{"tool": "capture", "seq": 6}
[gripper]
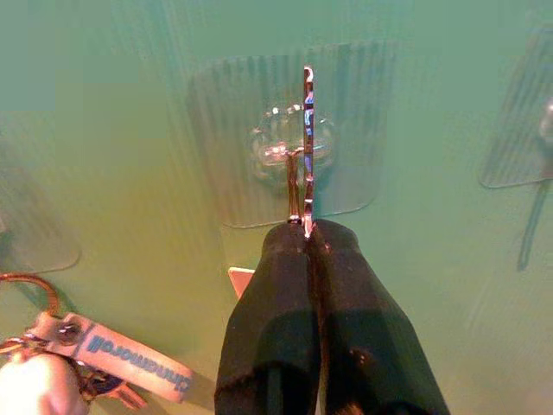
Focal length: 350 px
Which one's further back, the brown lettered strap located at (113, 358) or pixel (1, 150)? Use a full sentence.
Of the brown lettered strap located at (113, 358) and pixel (1, 150), the camera is farther from the brown lettered strap located at (113, 358).
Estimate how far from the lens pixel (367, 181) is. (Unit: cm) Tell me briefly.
The z-distance from the camera to pixel (367, 181) is 11.8 centimeters.
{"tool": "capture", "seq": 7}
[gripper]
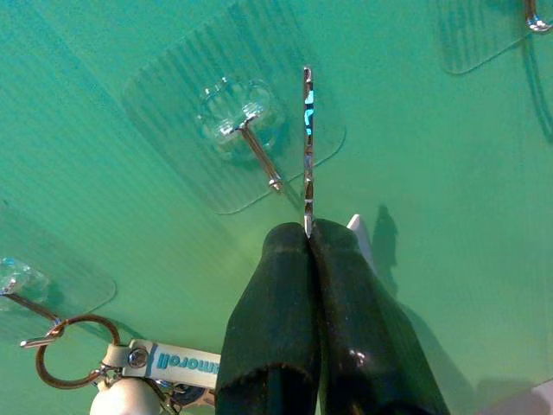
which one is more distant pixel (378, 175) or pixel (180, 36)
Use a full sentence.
Seen from the camera, of pixel (378, 175) and pixel (180, 36) the further one is pixel (378, 175).
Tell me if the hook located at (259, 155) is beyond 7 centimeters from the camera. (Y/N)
Y
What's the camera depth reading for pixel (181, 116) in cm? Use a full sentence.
Seen from the camera, pixel (181, 116) lies at a depth of 10.4 centimeters.
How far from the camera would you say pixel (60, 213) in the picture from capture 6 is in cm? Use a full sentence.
Pixel (60, 213) in the picture from capture 6 appears at a camera distance of 10.8 centimeters.
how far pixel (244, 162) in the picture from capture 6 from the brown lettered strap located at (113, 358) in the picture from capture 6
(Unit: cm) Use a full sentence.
A straight line from pixel (244, 162) in the picture from capture 6 to the brown lettered strap located at (113, 358) in the picture from capture 6 would be 9.9 centimeters long.
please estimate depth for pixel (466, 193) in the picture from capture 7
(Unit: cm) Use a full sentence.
The range from the camera to pixel (466, 193) in the picture from capture 7 is 13.7 centimeters.
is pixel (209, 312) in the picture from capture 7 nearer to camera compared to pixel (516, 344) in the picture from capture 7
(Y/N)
Y
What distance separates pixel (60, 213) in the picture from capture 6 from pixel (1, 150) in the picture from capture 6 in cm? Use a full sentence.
The distance of pixel (60, 213) in the picture from capture 6 from pixel (1, 150) in the picture from capture 6 is about 2.4 centimeters.
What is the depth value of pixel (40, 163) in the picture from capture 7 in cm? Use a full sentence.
Pixel (40, 163) in the picture from capture 7 is at a depth of 10.3 centimeters.
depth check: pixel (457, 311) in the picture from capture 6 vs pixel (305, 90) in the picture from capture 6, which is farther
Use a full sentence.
Ranking pixel (457, 311) in the picture from capture 6 and pixel (305, 90) in the picture from capture 6 by depth, the farther comes out as pixel (457, 311) in the picture from capture 6.
